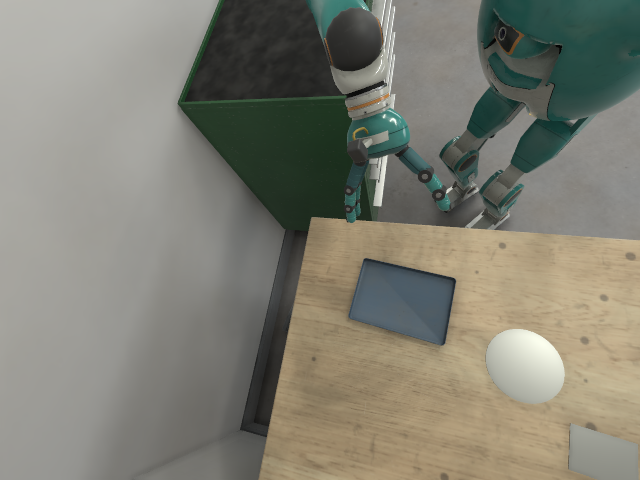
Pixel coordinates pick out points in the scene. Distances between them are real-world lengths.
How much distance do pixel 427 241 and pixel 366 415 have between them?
32.8 centimetres

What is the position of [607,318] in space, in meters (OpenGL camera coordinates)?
(0.455, -0.124, -0.487)

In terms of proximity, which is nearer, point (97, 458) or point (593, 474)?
point (593, 474)

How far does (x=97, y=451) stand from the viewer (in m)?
0.670

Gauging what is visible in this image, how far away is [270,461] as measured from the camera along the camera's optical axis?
1.714ft

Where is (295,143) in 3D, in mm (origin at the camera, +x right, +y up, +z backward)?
(-69, 272, -866)

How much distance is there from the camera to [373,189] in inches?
47.91

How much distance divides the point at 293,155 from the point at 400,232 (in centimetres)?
45.9

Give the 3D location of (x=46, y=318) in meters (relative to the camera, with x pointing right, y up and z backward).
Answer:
(-0.489, -0.140, -0.550)

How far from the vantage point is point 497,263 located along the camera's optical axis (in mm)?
552

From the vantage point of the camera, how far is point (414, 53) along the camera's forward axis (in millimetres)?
1946

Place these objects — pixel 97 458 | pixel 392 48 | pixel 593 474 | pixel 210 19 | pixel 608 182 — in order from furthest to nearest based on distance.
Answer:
pixel 608 182 → pixel 392 48 → pixel 210 19 → pixel 97 458 → pixel 593 474

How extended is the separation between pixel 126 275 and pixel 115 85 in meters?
0.406

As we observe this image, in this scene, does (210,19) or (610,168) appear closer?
(210,19)

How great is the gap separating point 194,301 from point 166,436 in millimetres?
380

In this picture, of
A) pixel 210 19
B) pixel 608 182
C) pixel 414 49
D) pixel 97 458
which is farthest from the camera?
pixel 414 49

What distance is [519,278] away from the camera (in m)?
0.536

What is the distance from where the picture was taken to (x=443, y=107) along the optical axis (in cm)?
175.6

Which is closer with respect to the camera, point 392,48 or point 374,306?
point 374,306

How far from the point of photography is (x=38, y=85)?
50.8 cm

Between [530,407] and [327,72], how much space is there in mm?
766

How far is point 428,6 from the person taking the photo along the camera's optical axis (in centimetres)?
206.4

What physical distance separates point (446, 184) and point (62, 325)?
158.4cm
